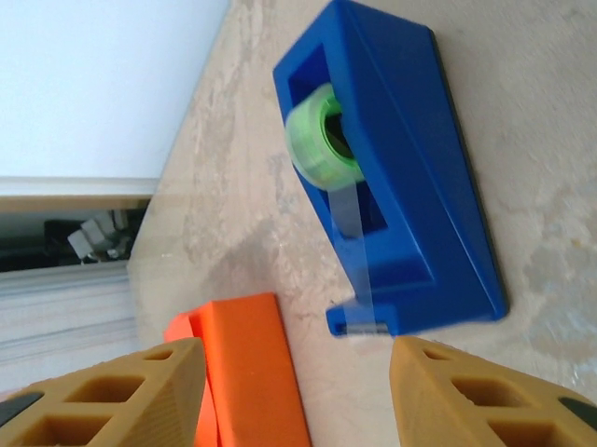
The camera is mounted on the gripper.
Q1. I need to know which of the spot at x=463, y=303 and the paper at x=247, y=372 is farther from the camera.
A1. the paper at x=247, y=372

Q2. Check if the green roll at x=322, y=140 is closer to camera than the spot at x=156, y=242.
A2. yes

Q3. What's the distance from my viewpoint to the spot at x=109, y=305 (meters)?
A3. approx. 0.902 m

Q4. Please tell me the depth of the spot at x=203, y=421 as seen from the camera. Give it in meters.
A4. approx. 0.289 m

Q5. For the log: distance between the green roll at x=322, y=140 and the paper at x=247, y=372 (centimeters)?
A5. approx. 21.2 cm

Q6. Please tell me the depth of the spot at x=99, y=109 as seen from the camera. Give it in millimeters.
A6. approx. 545 mm

